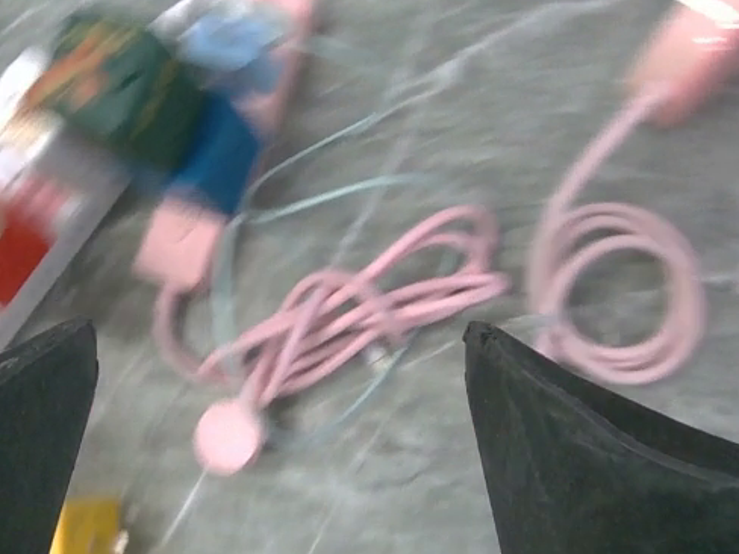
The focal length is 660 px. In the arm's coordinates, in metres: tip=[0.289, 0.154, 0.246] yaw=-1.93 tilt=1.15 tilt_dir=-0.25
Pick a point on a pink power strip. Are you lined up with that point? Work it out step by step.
Pink power strip: pixel (185, 226)
Spot straight below the gripper: (393, 389)
Gap right in the picture ≈ -0.118 m
Gap up in the picture ≈ 0.095 m
Picture right, in the arm's axes = (cos(yaw), sin(yaw)) = (cos(-1.93), sin(-1.93)) = (-0.352, -0.936)
Picture up, in the arm's axes = (-sin(yaw), cos(yaw)) = (0.936, -0.352)
Move = gap right · picture right + gap up · picture up = -0.118 · (-0.352, -0.936) + 0.095 · (0.936, -0.352) = (0.130, 0.077) m
Goal = tip + move = (0.289, 0.154) + (0.130, 0.077) = (0.419, 0.231) m
Length of the move = √(0.130² + 0.077²) = 0.151 m
Lined up (within 0.02 m)? 0.151 ≥ 0.02, so no
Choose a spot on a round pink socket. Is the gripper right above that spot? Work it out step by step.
Round pink socket: pixel (226, 438)
Spot straight below the gripper: (393, 389)
Gap right in the picture ≈ -0.086 m
Gap up in the picture ≈ -0.028 m
Picture right, in the arm's axes = (cos(yaw), sin(yaw)) = (cos(-1.93), sin(-1.93)) = (-0.352, -0.936)
Picture up, in the arm's axes = (-sin(yaw), cos(yaw)) = (0.936, -0.352)
Move = gap right · picture right + gap up · picture up = -0.086 · (-0.352, -0.936) + (-0.028) · (0.936, -0.352) = (0.004, 0.090) m
Goal = tip + move = (0.289, 0.154) + (0.004, 0.090) = (0.293, 0.244) m
Length of the move = √(0.004² + 0.090²) = 0.090 m
Lined up (within 0.02 m)? 0.090 ≥ 0.02, so no
